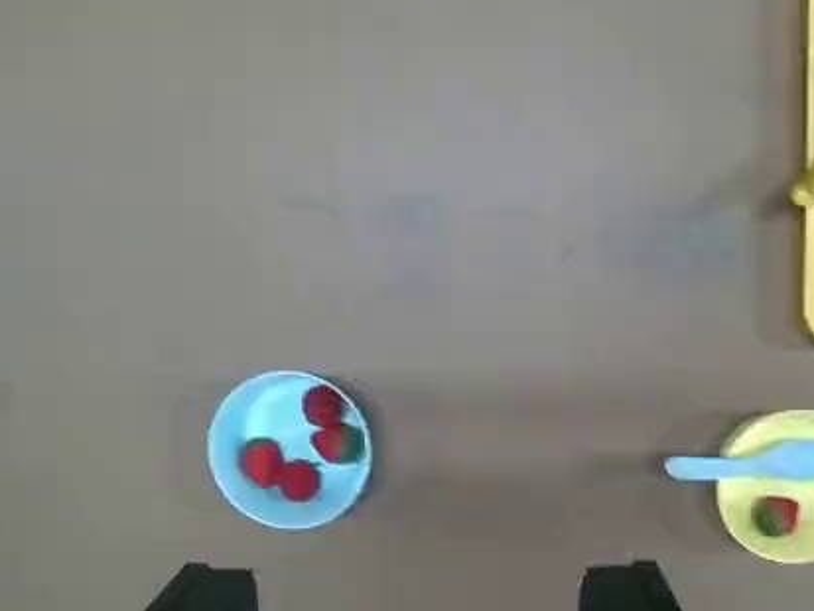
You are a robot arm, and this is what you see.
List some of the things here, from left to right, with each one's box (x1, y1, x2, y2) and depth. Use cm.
blue bowl: [207, 371, 373, 530], 58.9 cm
red strawberry: [238, 438, 284, 489], 58.0 cm
red strawberry: [278, 459, 319, 503], 58.3 cm
red strawberry: [302, 384, 343, 428], 57.7 cm
red strawberry: [311, 424, 363, 463], 57.5 cm
red strawberry: [753, 497, 800, 538], 58.7 cm

